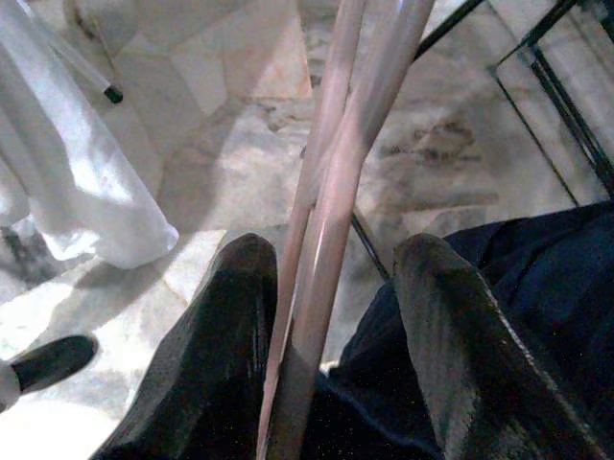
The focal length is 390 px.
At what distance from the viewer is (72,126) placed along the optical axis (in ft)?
1.219

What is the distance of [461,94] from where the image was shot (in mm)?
943

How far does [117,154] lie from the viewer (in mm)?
448

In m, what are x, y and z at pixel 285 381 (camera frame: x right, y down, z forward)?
(-0.005, 0.032, 0.080)

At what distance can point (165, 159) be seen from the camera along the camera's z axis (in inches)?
29.78

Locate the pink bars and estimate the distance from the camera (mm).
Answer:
(330, 191), 83 mm

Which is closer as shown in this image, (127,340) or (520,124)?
(127,340)

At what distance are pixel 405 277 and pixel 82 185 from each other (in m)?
0.459

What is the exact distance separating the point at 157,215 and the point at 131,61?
0.378 meters

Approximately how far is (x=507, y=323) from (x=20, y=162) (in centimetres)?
43.6

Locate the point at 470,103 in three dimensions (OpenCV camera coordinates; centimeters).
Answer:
(39.7, -30.0, 94.4)

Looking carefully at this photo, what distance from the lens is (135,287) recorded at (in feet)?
2.279

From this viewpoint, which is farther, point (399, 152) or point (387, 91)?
point (399, 152)

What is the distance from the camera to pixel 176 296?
0.710 meters

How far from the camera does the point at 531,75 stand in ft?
3.285

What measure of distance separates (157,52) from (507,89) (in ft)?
2.729

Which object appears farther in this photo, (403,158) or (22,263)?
(403,158)

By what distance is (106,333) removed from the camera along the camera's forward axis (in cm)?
67.0
